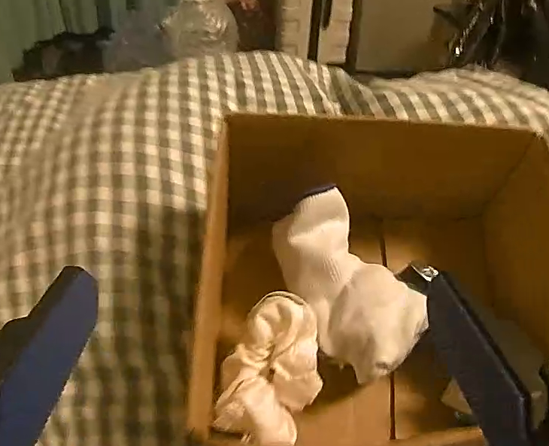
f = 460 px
In terms of depth, which comes first from the camera: the point at (x=305, y=412) or the point at (x=517, y=25)?
The point at (x=305, y=412)
Looking at this photo, what's the depth of the point at (x=156, y=318)? Roughly is fine.
11 in
Which sits closer to the camera, the point at (x=324, y=311) or the point at (x=468, y=29), in this frame?
The point at (x=324, y=311)
How far is the point at (x=283, y=406) from me, looking through this camera? Roughly is fine.
10 in
distance camera the point at (x=542, y=162)
Roughly is fine.
11 in
Distance between the point at (x=517, y=25) and the point at (x=283, y=406) please
Roughly is fine.
45 in
Distance from the point at (x=156, y=318) to the point at (x=324, y=311)? Roughly is fine.
4 in
